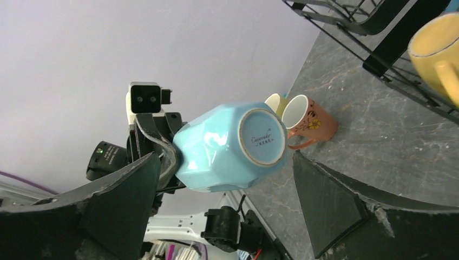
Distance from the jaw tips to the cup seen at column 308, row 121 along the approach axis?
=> 23.3 centimetres or so.
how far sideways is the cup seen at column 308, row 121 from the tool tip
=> Should be 16.4 centimetres to the right.
